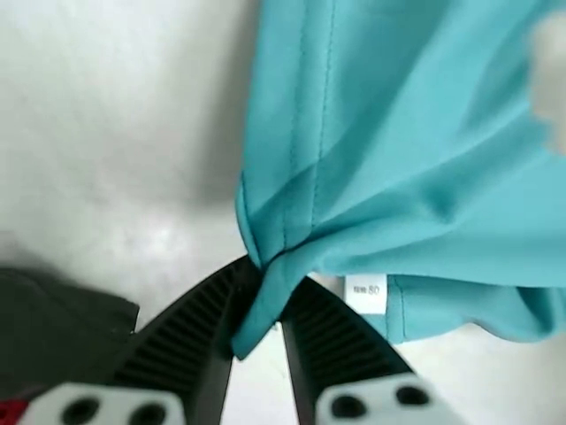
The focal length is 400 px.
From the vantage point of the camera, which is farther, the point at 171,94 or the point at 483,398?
the point at 483,398

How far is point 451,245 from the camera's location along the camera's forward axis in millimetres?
144

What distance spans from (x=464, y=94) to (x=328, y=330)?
3.38 inches

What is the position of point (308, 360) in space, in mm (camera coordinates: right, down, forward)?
(6, 33, 90)

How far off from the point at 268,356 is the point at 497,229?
0.389ft

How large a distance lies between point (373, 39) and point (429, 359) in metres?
0.153

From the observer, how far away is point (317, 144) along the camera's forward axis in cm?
12.8

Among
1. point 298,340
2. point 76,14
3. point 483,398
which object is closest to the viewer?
point 298,340

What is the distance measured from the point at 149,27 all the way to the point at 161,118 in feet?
0.098

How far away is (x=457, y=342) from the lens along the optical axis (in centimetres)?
19.3

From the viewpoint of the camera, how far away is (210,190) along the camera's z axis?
0.159 metres

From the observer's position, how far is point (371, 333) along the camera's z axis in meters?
0.095

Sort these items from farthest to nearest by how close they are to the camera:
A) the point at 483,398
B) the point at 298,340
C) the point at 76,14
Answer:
the point at 483,398 → the point at 76,14 → the point at 298,340

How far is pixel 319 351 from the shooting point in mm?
92

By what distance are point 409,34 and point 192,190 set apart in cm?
9.4

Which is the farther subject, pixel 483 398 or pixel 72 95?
pixel 483 398

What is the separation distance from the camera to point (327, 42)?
11.9cm

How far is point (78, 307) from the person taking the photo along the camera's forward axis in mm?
168

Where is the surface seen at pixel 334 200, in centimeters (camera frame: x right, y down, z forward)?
(1.7, -0.4, 12.8)

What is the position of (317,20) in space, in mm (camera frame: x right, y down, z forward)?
(10, -56, 117)

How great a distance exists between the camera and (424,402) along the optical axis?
7.6 cm

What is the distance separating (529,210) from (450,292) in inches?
1.66

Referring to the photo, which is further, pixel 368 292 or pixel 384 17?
pixel 368 292
